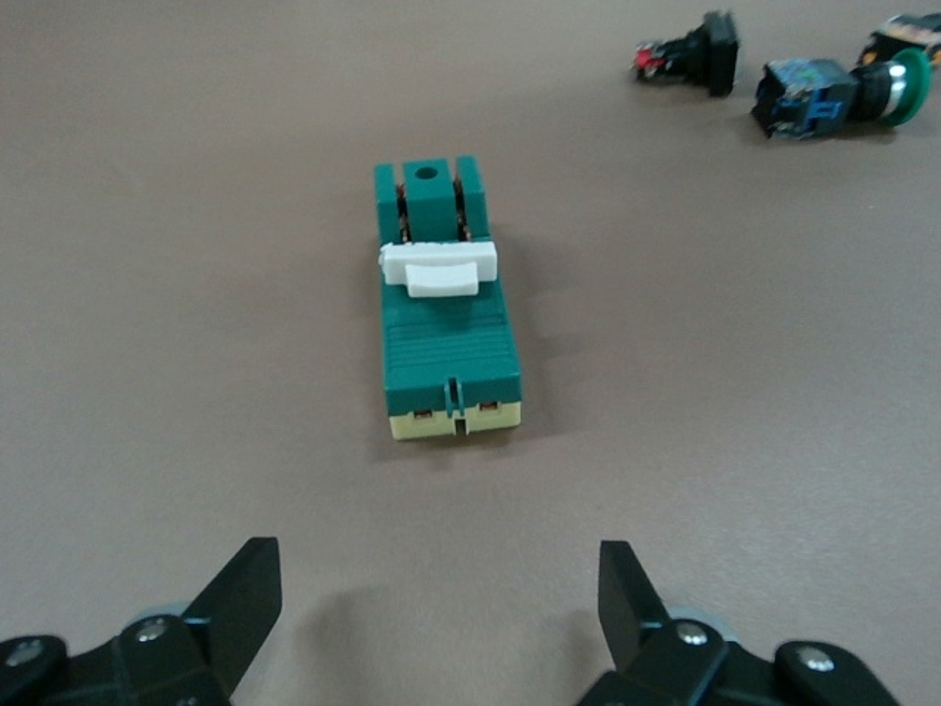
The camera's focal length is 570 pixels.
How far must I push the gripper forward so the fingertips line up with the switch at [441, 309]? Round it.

4 cm

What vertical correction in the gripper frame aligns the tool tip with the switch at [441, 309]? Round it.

up: 8 cm

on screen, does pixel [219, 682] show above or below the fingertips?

below

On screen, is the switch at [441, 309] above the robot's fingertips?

yes

